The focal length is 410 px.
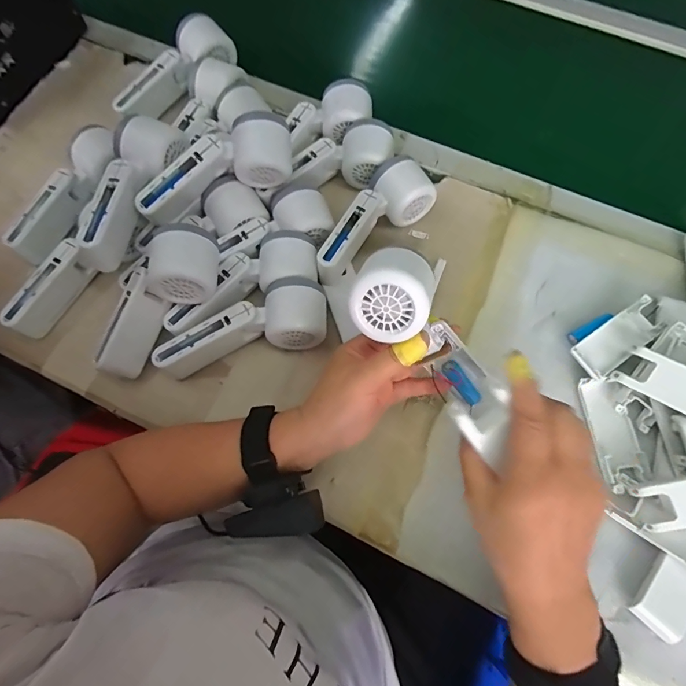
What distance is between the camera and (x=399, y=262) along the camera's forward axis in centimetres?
29.4

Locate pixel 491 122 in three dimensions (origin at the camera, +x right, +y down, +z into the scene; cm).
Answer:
(28.7, -42.5, 79.6)

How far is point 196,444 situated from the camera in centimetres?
32.2

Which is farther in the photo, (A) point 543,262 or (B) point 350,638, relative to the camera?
(A) point 543,262

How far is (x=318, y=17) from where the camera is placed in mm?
1251

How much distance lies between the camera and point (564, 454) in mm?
239

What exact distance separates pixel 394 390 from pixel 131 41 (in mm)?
600

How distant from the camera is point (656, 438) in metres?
0.39

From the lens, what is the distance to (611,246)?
1.492ft

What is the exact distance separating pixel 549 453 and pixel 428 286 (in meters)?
0.14

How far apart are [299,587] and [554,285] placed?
0.40 meters

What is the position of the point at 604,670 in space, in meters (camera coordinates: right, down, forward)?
(0.156, 0.195, 0.246)

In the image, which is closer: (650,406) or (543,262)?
(650,406)

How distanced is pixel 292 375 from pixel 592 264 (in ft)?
1.13

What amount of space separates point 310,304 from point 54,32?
47.0 centimetres

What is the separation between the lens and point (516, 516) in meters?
0.25

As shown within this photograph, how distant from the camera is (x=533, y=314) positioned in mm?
435

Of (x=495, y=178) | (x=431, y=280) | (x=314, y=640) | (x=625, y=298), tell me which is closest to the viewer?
(x=431, y=280)

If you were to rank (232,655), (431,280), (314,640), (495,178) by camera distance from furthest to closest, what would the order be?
1. (495,178)
2. (314,640)
3. (431,280)
4. (232,655)

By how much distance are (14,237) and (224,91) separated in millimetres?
264

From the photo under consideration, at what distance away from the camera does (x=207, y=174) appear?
16.10 inches

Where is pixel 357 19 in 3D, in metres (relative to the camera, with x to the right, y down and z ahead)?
(0.046, -1.006, 1.285)

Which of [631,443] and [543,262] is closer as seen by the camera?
[631,443]
